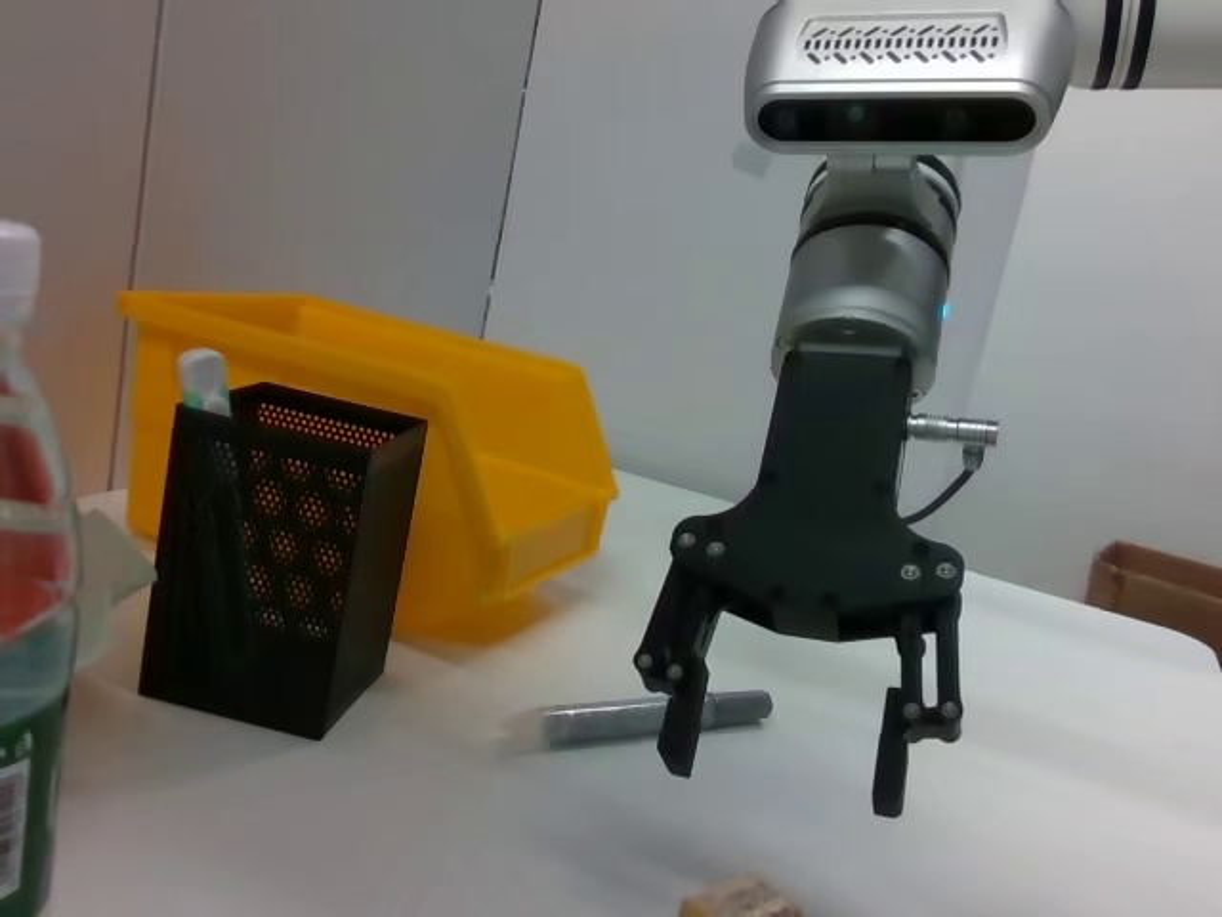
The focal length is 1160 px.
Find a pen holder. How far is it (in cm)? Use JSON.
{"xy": [291, 491], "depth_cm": 40.9}
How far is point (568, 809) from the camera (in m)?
0.416
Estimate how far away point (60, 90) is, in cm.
56.0
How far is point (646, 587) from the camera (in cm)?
67.9
